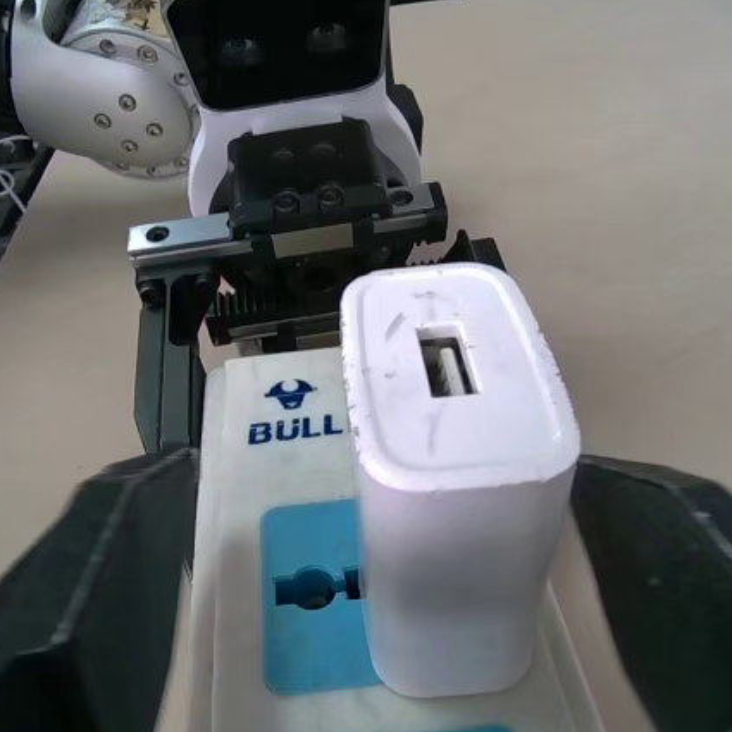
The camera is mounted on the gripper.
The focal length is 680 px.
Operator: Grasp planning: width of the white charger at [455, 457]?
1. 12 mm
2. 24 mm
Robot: 2
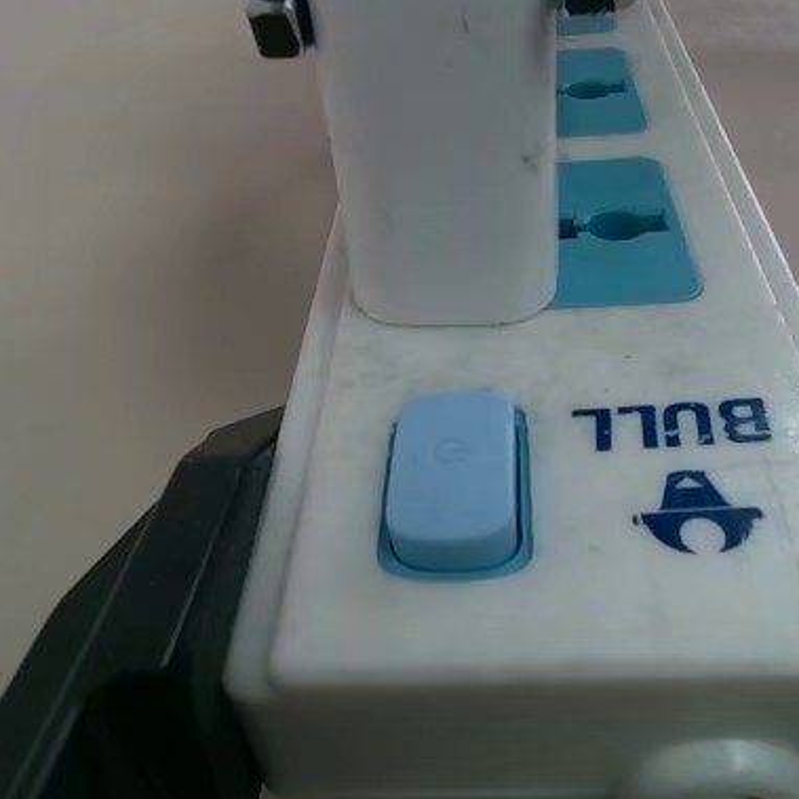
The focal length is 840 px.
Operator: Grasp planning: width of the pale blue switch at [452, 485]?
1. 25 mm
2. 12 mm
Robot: 2
